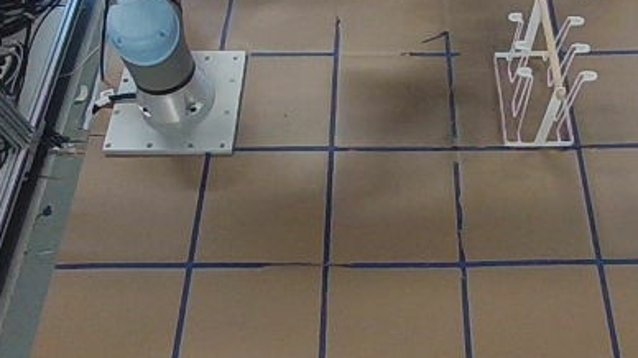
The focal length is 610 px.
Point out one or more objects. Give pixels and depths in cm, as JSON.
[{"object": "white cup drying rack", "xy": [553, 91], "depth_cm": 102.7}]
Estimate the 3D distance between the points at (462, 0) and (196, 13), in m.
0.60
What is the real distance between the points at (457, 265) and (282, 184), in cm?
36.2
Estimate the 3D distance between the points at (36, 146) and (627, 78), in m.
1.84
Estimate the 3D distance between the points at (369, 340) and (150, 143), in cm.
57.3
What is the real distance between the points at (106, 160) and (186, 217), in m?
0.21
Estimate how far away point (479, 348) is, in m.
0.99
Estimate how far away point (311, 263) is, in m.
1.06
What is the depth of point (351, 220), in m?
1.10
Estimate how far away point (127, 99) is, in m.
1.22
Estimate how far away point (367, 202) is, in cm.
112.4
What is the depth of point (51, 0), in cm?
229.6
